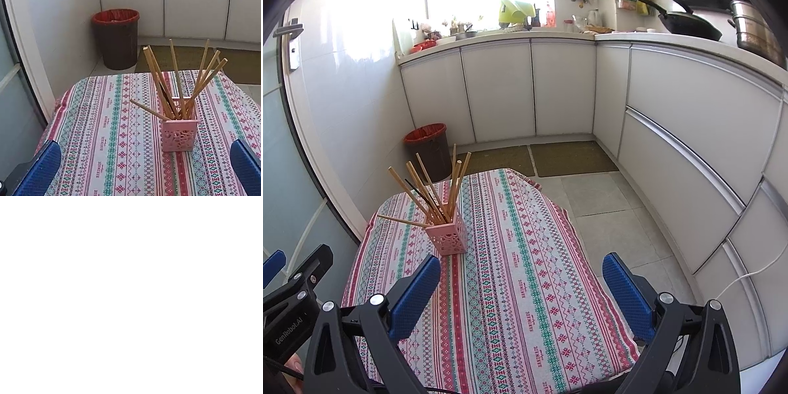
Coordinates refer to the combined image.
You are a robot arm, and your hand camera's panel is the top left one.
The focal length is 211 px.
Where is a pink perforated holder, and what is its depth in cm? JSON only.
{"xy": [179, 135], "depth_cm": 41.8}
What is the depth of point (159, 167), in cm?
42.3
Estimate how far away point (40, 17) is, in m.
0.651
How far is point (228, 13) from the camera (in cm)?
119.5
